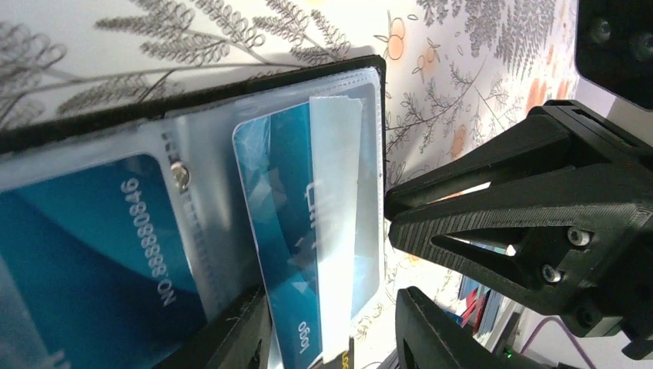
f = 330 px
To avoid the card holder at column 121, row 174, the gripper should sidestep right.
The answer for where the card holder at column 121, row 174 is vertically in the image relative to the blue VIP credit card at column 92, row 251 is up.
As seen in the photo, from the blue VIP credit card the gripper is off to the right.
